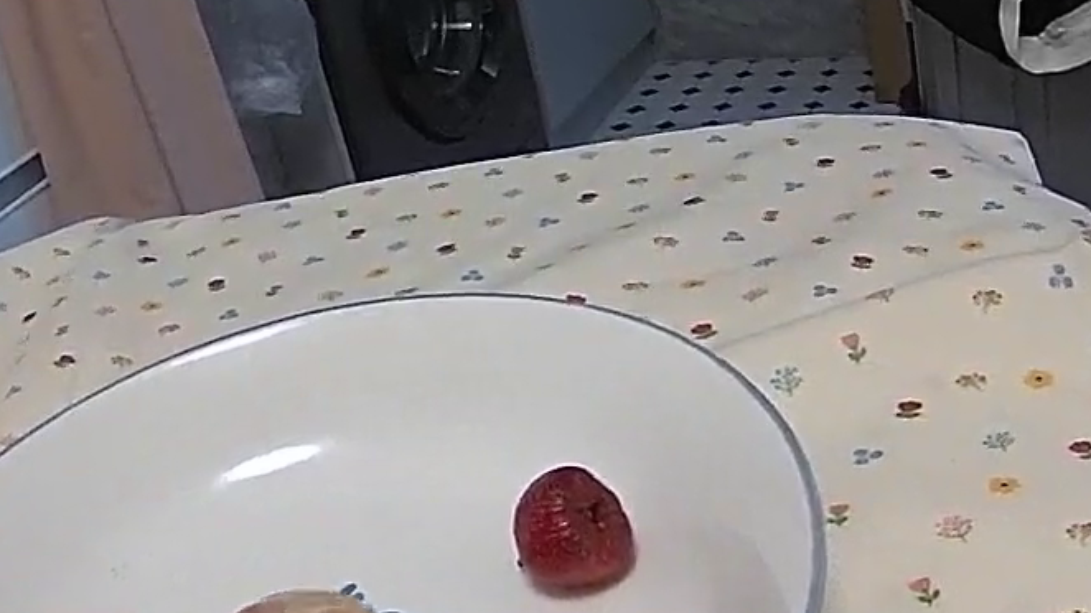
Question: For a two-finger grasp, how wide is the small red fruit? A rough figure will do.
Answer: roughly 1 in

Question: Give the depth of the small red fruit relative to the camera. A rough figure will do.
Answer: roughly 10 in

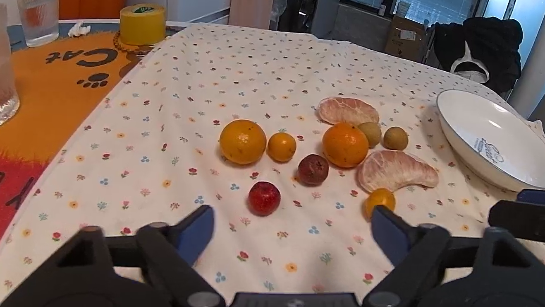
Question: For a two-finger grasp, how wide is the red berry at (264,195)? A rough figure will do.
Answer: roughly 1 in

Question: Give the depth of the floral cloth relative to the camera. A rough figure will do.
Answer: roughly 9 in

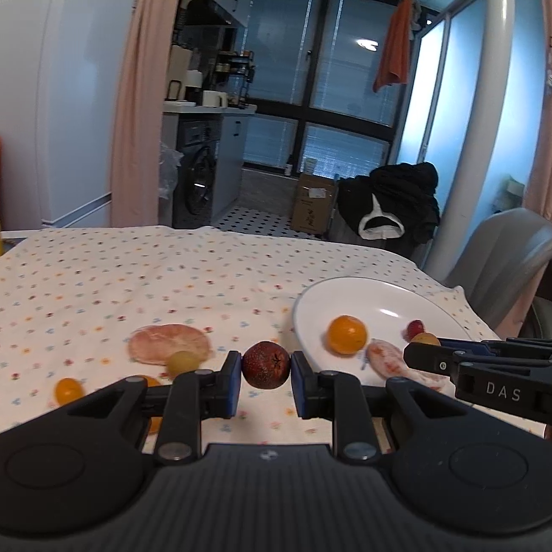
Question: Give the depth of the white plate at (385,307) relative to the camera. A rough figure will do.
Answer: roughly 14 in

